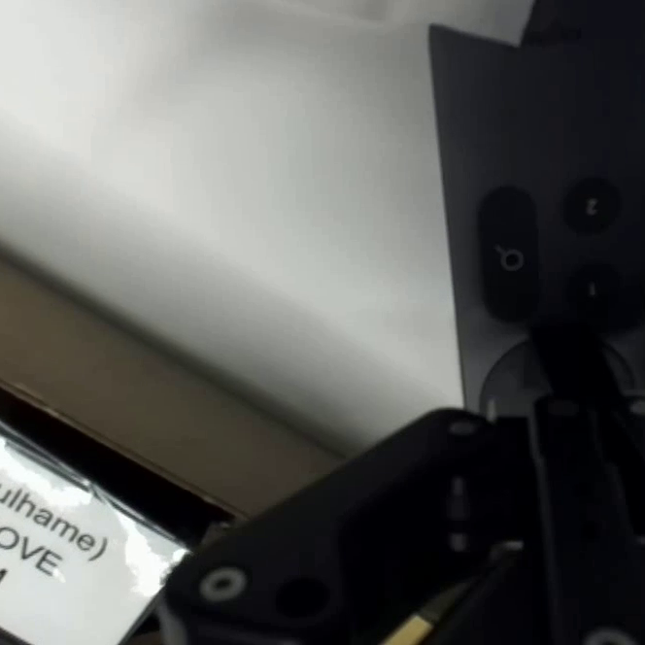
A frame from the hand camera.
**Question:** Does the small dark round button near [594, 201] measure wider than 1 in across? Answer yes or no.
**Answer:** No

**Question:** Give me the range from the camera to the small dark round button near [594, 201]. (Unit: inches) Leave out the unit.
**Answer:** 6.2

